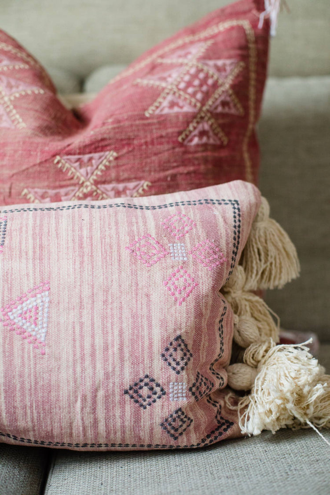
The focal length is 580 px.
Q: Check the length of the cream tassel seen at (268, 254). Report lengths in inches.
A: 3.7
Q: In this image, is the black diamond motif seen at (145, 391) narrower than 3 inches? (Y/N)
A: Y.
Q: Give an estimate of the distance between the black diamond motif seen at (145, 391) and the cream tassel seen at (268, 254). Report lengths in inches.
A: 7.6
Q: Do you know how wide the cream tassel seen at (268, 254) is in inches?
A: 2.2
Q: Identify whichever of the pink embroidered triangle seen at (50, 194) and the black diamond motif seen at (145, 391) lies farther from the camera.
A: pink embroidered triangle
